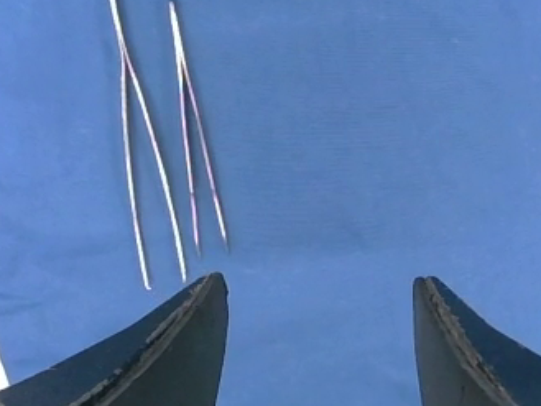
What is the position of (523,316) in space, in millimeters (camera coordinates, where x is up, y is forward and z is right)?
(-63, 344, 140)

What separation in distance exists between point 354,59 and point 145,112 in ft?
0.31

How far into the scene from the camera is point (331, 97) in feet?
0.96

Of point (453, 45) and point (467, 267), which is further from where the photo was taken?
point (467, 267)

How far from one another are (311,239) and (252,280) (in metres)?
0.04

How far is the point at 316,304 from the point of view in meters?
0.33

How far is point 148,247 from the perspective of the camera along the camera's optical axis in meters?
0.31

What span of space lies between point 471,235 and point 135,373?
263 millimetres

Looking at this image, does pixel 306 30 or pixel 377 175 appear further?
pixel 377 175

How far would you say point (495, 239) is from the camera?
32.5 centimetres

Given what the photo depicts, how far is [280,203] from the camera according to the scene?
1.009 ft

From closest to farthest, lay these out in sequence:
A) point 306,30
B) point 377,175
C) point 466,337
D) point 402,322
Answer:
1. point 466,337
2. point 306,30
3. point 377,175
4. point 402,322

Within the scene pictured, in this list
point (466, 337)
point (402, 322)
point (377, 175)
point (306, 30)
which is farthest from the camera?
point (402, 322)

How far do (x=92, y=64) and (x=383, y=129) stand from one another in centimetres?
13.0

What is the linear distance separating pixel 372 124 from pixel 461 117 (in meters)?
0.04

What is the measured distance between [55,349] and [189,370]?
0.23 meters

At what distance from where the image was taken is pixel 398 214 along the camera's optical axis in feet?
1.03

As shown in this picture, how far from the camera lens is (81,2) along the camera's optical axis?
0.27 m

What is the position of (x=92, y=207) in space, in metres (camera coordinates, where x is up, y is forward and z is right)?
(-0.002, 0.298, -0.078)

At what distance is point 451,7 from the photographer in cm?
28.4

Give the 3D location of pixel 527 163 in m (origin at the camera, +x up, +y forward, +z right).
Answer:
(0.020, 0.313, 0.129)

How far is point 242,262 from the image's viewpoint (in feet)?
1.04
